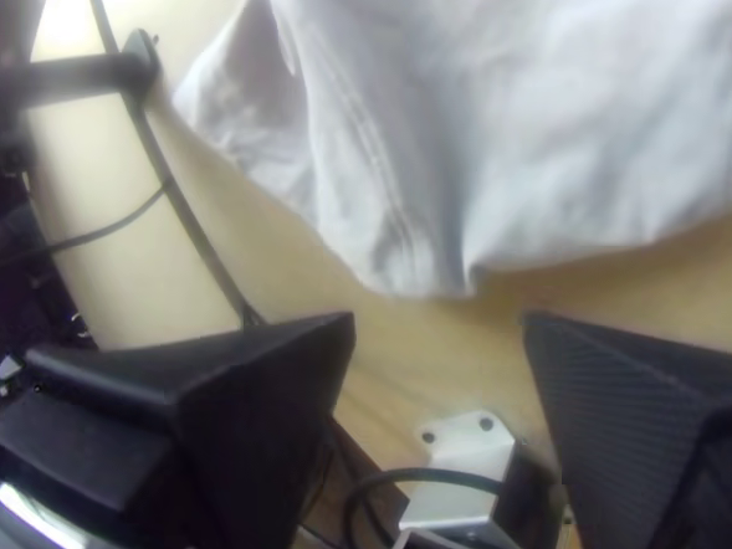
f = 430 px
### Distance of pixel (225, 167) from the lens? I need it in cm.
22.9 centimetres

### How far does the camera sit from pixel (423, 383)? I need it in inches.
8.6 inches

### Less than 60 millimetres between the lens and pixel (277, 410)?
no

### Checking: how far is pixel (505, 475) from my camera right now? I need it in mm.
184 millimetres

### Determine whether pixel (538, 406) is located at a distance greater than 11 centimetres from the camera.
yes

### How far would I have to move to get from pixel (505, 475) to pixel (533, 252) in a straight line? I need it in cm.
11.8 centimetres

